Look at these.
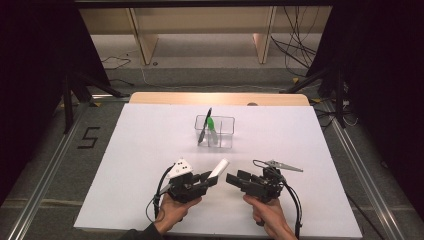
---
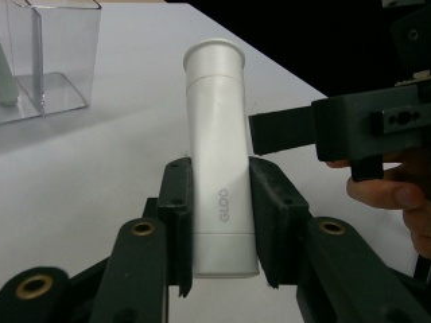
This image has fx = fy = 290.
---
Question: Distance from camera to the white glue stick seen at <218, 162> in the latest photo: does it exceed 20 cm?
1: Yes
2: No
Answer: 2: No

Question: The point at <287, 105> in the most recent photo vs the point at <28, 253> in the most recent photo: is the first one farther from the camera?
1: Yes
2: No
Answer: 1: Yes

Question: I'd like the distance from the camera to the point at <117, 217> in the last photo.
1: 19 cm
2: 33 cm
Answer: 1: 19 cm

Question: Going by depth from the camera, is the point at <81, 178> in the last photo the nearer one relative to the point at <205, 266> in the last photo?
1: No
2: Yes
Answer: 1: No

